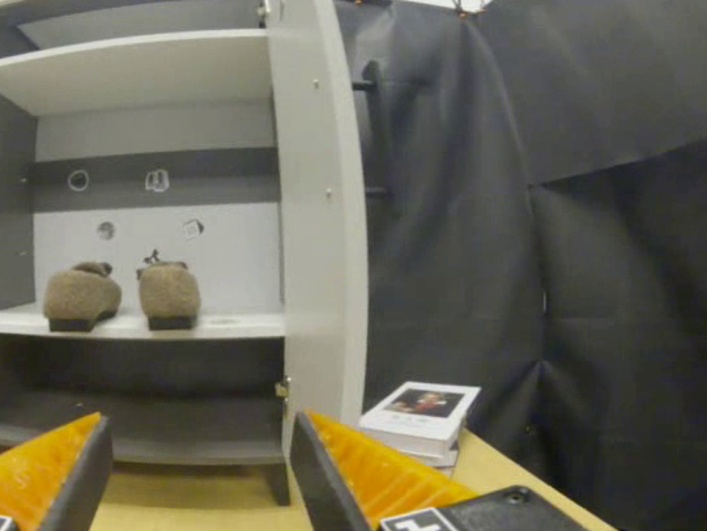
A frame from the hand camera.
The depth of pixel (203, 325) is 19 in.
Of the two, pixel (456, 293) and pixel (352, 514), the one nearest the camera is pixel (352, 514).
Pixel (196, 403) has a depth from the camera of 24 in.
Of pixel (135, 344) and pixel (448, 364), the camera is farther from pixel (448, 364).
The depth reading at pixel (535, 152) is 44 in.
